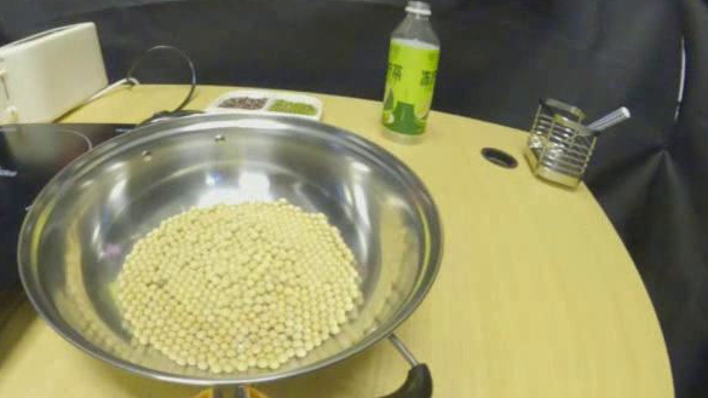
### Of point (x=337, y=75) and point (x=189, y=199), is the latter farther from the camera? Answer yes or no.
No.

### How much more distant from the viewpoint is point (x=149, y=40) than point (x=58, y=116)? A rough figure will do.
21 centimeters.

### If I'm looking through this camera, how far away is the wooden table at (x=534, y=344)? A rough figure will do.
26 centimeters.

### Between point (x=295, y=311) and point (x=453, y=32), how much farther out is the latter? A rough figure will do.
46 centimeters.

### What's the camera depth reading for point (x=362, y=384)? A rough figure will do.
21 centimeters.

### how far point (x=337, y=75) from the wooden table at (x=534, y=344)
A rough figure will do.
65 centimeters.

### How far does point (x=58, y=116) sit from point (x=149, y=40)? A rough figure will do.
32 centimeters.

### How far is it from point (x=295, y=311) over to point (x=189, y=199)? A rough figure will do.
15 centimeters.

